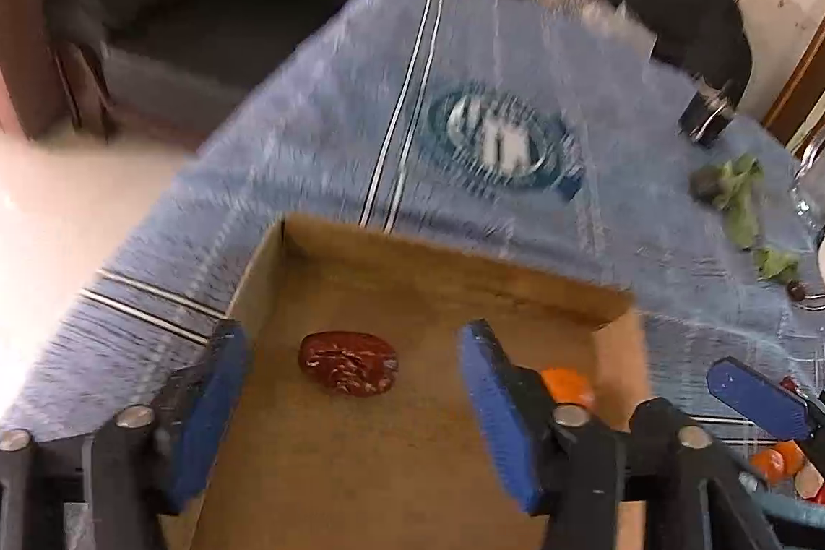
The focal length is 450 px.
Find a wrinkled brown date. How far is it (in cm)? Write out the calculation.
Location: (350, 363)
Endpoints: (298, 357), (397, 369)
Size in the image = √((397 - 298)² + (369 - 357)²) = 100 px
True size ≈ 4.4 cm
Depth = focal length · true size / size in the image = 450 · 4.4 / 100 = 19.8 cm
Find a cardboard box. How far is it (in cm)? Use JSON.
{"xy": [354, 529], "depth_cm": 15.4}
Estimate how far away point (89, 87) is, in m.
1.116
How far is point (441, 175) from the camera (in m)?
0.302
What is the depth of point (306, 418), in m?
0.185
